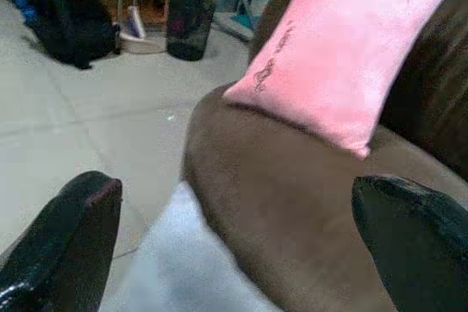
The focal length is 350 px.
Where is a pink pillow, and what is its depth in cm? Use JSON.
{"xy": [322, 74], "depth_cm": 57.8}
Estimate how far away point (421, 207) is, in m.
0.074
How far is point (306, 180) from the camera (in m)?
0.514
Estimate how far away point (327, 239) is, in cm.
44.3
